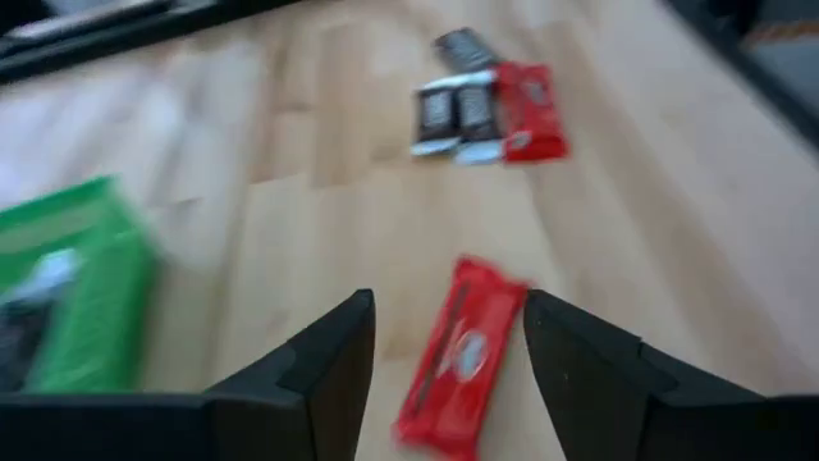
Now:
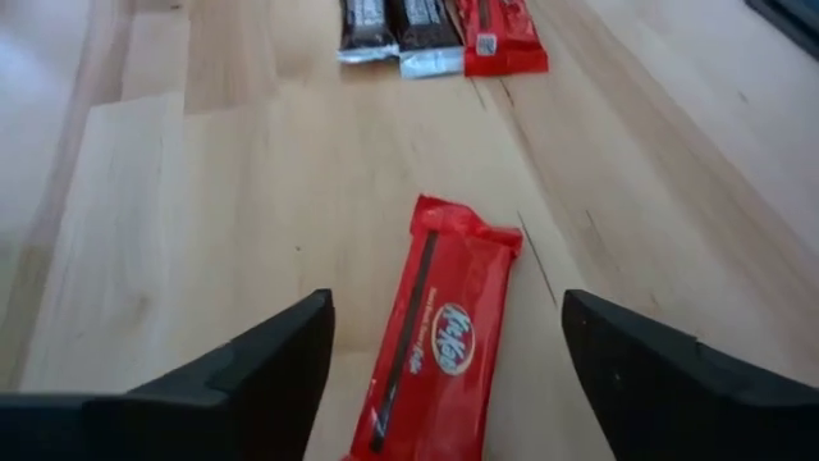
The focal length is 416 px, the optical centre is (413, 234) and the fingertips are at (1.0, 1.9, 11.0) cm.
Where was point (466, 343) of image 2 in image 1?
[478, 359]
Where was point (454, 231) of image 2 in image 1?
[480, 283]
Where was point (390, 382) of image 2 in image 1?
[426, 379]
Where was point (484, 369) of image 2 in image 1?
[487, 376]
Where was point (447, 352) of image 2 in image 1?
[465, 364]
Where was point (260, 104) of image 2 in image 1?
[359, 183]
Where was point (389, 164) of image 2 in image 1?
[444, 231]
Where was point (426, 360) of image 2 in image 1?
[450, 368]
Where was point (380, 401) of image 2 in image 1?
[418, 388]
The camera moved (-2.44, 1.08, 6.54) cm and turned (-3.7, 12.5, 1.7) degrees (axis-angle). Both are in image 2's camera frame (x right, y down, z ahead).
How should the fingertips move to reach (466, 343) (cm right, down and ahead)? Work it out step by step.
Match in image 1: (478, 359)
Lens distortion: small
Corrected for the turn = (478, 359) rotated by (3.7, -12.5, -1.7) degrees = (390, 328)
Parallax in x = 390 - 466 = -76 px
Pixels from centre = 390 - 413 = -23 px
Depth = (focal length * move right - pixels from centre * move ahead) / parallax = (416 * (-2.44) - (-23) * 6.54) / (-76) = (-1015.04 - (-150.42)) / (-76) = -864.62 / (-76) = 11.4 cm
Right of the camera = (x - centre x) * depth / focal length = (466 - 413) * 11.4 / 416 = 1.5 cm
Down from the camera = (y - centre y) * depth / focal length = (343 - 234) * 11.4 / 416 = 3.0 cm
Offset = (right, down, depth) - fingertips = (1.5, 3.0, 11.4) - (1.0, 1.9, 11.0) = (0.5, 1.1, 0.4) cm
Between the fingers? maybe
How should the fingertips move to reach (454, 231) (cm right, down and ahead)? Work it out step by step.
Match in image 1: (480, 283)
Lens distortion: small
Corrected for the turn = (480, 283) rotated by (3.7, -12.5, -1.7) degrees = (390, 255)
Parallax in x = 390 - 454 = -64 px
Pixels from centre = 390 - 413 = -23 px
Depth = (focal length * move right - pixels from centre * move ahead) / parallax = (416 * (-2.44) - (-23) * 6.54) / (-64) = (-1015.04 - (-150.42)) / (-64) = -864.62 / (-64) = 13.5 cm
Right of the camera = (x - centre x) * depth / focal length = (454 - 413) * 13.5 / 416 = 1.3 cm
Down from the camera = (y - centre y) * depth / focal length = (231 - 234) * 13.5 / 416 = -0.1 cm
Offset = (right, down, depth) - fingertips = (1.3, -0.1, 13.5) - (1.0, 1.9, 11.0) = (0.3, -2.0, 2.5) cm
Between the fingers? no
